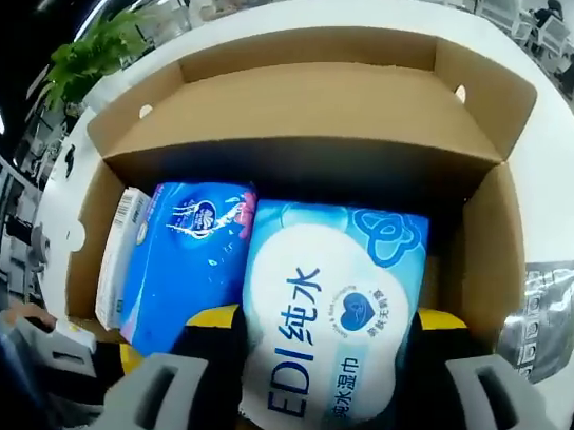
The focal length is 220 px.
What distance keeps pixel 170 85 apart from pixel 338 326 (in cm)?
30.3

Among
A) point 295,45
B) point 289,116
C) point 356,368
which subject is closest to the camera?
point 356,368

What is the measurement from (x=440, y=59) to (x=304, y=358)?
0.777ft

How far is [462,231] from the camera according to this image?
0.290 ft

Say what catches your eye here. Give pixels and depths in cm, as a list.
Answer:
- wipes pack (327, 335): 8.3 cm
- box (310, 112): 10.4 cm
- blue pack (185, 261): 11.9 cm

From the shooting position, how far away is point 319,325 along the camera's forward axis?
8.5 centimetres

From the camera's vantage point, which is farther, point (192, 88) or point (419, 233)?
point (192, 88)

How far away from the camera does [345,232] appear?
99 millimetres

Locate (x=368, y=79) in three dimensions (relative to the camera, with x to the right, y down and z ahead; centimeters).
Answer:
(5.7, -10.0, 13.3)

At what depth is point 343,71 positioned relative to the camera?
153 millimetres

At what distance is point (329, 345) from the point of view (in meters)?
0.081

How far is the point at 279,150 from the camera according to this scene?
0.329 ft

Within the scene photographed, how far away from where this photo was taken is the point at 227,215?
12.1cm

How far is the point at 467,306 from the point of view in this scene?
2.76 inches

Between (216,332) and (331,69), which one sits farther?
(331,69)

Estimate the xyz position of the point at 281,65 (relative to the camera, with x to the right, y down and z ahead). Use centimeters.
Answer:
(-1.1, -15.1, 18.9)

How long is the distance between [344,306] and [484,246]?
6.7cm

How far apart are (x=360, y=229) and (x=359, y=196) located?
22 mm
